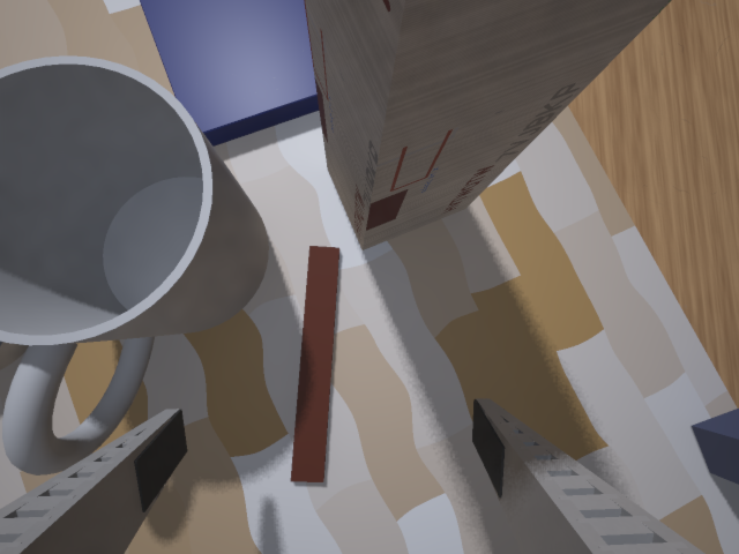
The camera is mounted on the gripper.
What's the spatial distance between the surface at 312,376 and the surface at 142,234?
10.0cm
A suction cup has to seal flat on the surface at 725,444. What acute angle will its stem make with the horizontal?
0°
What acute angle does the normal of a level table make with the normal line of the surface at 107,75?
89°
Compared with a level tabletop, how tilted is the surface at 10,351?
90°
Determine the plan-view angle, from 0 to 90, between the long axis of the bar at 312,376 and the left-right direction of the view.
87°
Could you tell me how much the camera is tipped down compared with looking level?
81°
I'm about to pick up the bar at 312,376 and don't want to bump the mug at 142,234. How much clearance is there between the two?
1.9cm
